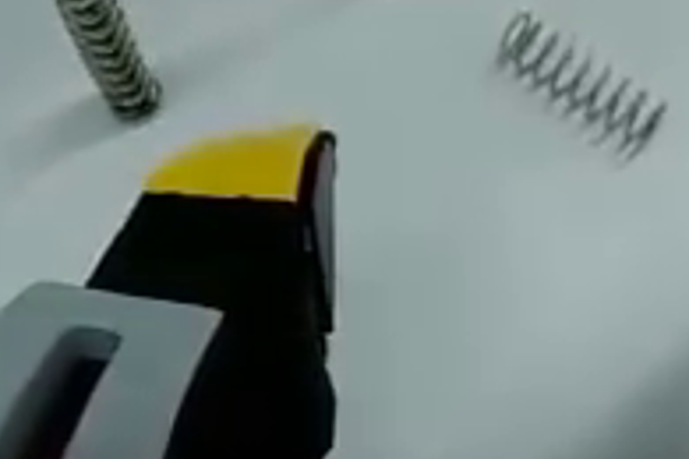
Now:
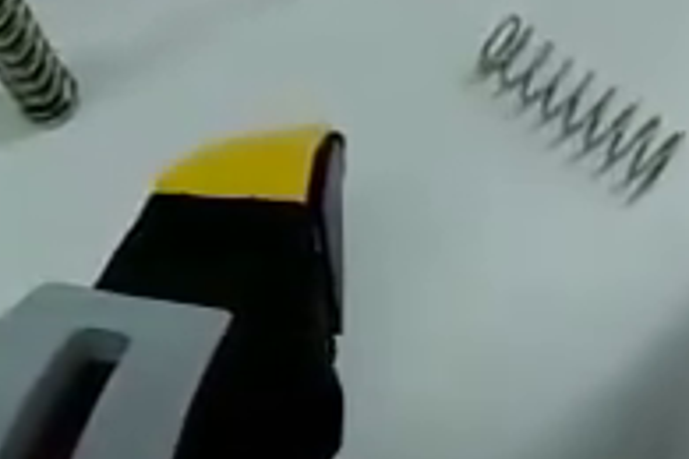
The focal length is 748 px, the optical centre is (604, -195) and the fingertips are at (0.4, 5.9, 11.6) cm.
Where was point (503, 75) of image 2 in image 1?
[518, 63]
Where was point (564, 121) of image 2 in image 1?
[570, 98]
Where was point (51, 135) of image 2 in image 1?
[136, 132]
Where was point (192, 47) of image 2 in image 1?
[253, 54]
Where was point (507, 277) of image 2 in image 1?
[525, 257]
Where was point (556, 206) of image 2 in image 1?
[566, 169]
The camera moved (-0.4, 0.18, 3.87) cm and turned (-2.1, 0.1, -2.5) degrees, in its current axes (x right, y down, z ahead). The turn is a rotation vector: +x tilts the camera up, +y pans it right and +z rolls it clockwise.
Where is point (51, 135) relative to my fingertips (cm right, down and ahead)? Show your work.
Same point in image 1: (136, 132)
Lens distortion: too large to triangulate
Estimated depth ≈ 12.5 cm
Right of the camera ≈ -12.8 cm
Down from the camera ≈ 7.7 cm
From the fingertips = (right, down, depth) − fingertips = (-12.8, 7.7, 12.5) − (0.4, 5.9, 11.6) = (-13.2, 1.8, 0.9) cm
Between the fingers? no
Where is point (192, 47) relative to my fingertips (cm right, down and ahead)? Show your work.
Same point in image 1: (253, 54)
Lens distortion: too large to triangulate
Estimated depth ≈ 15.6 cm
Right of the camera ≈ -10.1 cm
Down from the camera ≈ 5.9 cm
From the fingertips = (right, down, depth) − fingertips = (-10.1, 5.9, 15.6) − (0.4, 5.9, 11.6) = (-10.5, 0.0, 4.0) cm
Between the fingers? no
